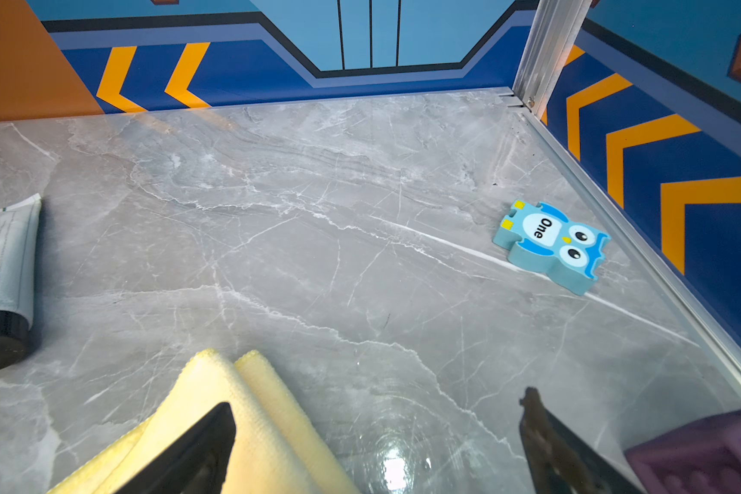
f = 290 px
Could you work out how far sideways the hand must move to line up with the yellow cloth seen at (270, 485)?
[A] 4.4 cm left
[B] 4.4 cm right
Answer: A
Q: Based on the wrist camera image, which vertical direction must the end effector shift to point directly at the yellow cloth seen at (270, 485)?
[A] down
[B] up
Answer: A
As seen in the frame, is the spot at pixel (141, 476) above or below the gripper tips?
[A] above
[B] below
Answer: B
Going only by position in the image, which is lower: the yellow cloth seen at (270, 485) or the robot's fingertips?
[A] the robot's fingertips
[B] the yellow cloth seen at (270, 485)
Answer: B
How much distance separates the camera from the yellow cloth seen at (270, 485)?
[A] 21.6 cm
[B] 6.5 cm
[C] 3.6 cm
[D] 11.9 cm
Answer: D
